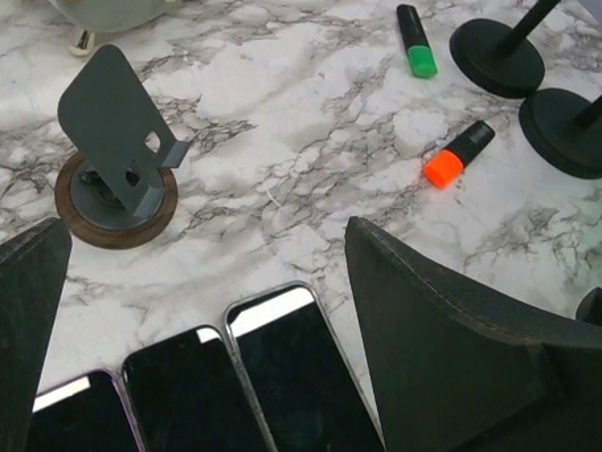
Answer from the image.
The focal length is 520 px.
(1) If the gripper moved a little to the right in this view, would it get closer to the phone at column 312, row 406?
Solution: yes
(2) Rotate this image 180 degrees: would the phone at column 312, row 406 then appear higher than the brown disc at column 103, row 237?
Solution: yes
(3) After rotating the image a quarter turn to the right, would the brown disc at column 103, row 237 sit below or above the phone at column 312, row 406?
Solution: above
